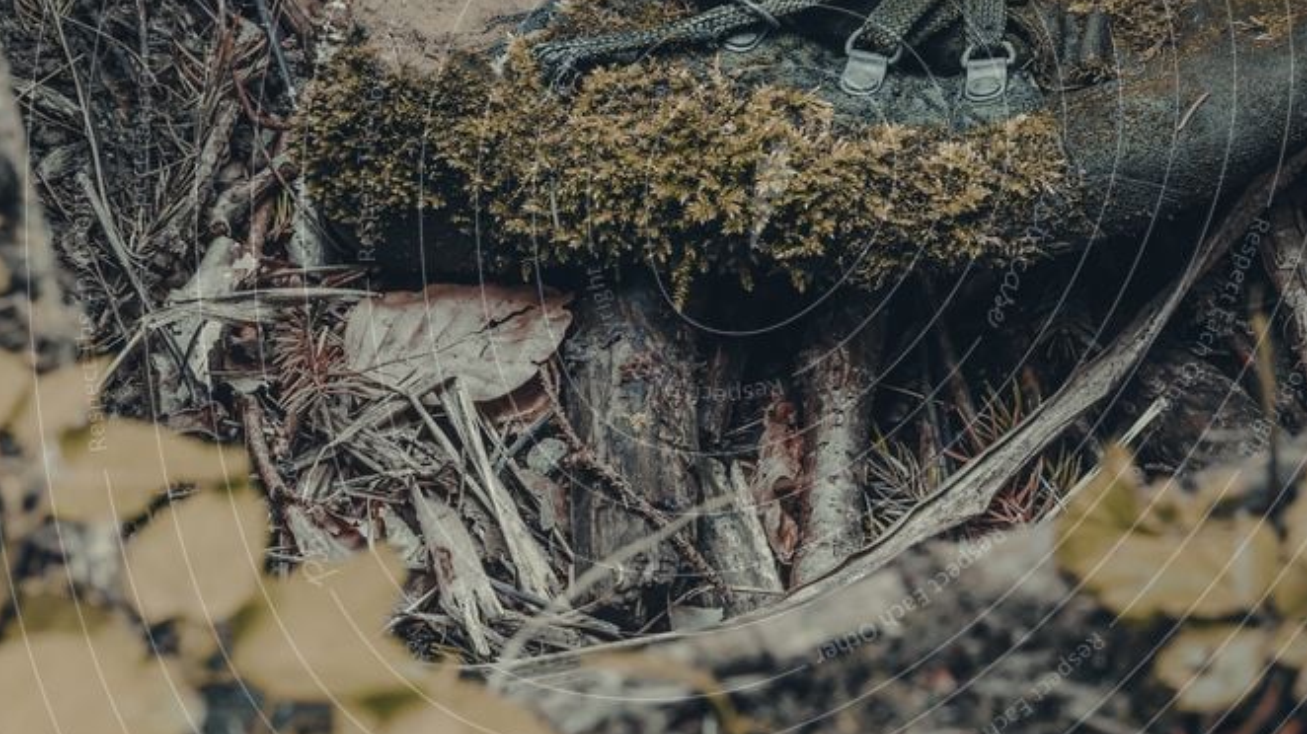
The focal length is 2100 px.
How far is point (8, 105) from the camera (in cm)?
56.8
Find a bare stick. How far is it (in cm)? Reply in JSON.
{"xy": [836, 435], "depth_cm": 57.8}
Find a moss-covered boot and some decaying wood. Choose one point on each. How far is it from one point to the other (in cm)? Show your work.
Moss-covered boot: at (800, 91), depth ~ 58.9 cm
Decaying wood: at (632, 429), depth ~ 57.6 cm
Difference in the image plane ~ 10.5 cm
Depth difference = 58.9 - 57.6 = 1.3 cm
Distance = sqrt(difference in the image plane**2 + depth difference**2) = sqrt(10.5**2 + 1.3**2) = 10.6 cm
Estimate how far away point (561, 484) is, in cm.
56.9
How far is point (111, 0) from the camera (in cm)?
59.6
